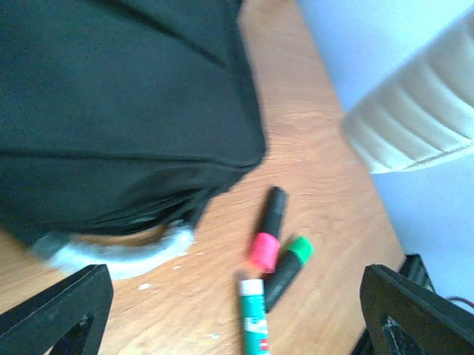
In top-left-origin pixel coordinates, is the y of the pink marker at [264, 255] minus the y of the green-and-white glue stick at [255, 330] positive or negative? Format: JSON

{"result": "negative"}

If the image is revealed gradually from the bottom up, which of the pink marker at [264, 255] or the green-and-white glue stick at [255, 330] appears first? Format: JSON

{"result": "the green-and-white glue stick"}

